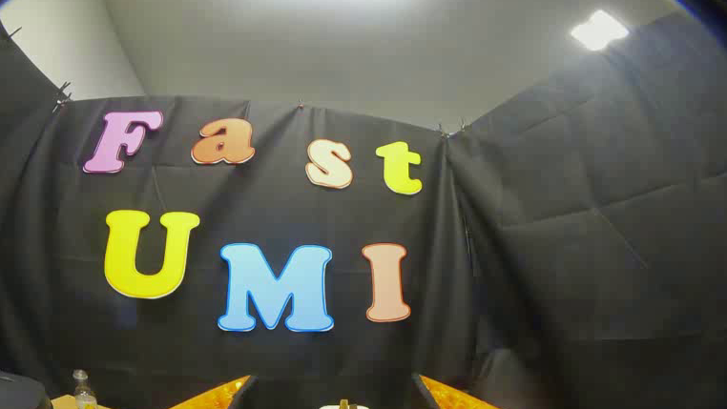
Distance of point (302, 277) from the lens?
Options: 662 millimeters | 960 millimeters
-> 960 millimeters
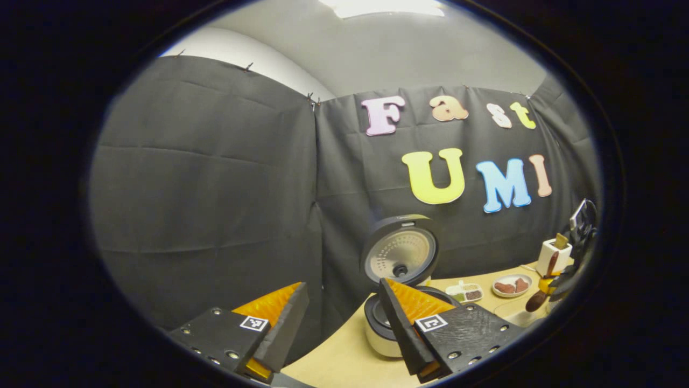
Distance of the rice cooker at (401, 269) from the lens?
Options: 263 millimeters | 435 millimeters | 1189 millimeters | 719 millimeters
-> 435 millimeters
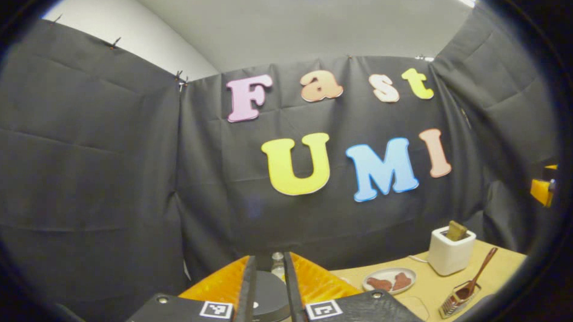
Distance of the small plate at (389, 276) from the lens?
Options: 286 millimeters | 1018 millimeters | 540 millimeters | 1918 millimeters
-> 540 millimeters
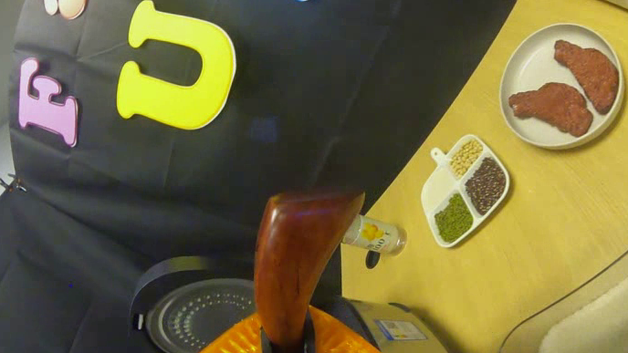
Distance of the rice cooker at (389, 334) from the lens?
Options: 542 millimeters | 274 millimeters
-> 274 millimeters
